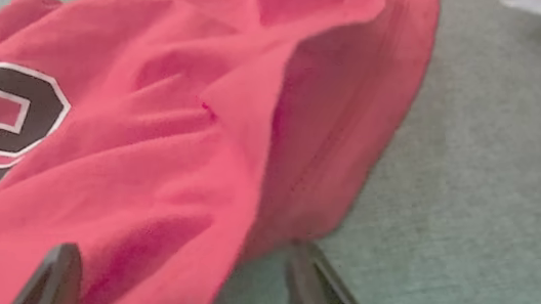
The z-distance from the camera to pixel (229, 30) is 21.9 cm.
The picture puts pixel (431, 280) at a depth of 12.3 cm.
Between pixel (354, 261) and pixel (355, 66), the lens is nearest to pixel (354, 261).
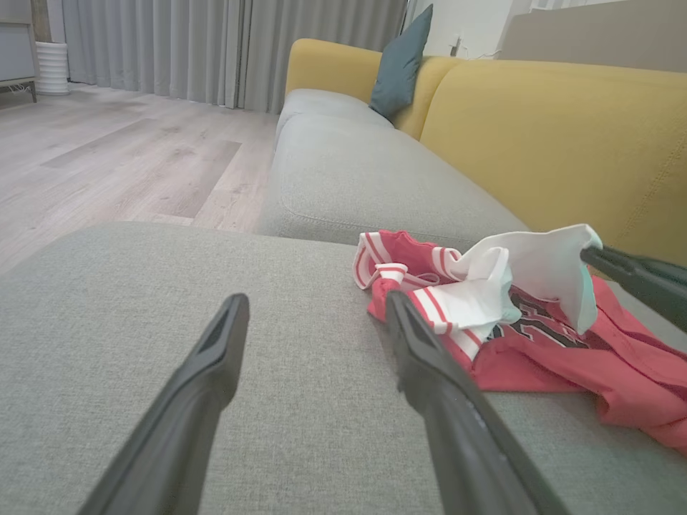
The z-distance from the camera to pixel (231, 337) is 8.3 cm.
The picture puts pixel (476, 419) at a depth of 6.4 cm.
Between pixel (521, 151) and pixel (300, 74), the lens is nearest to pixel (521, 151).
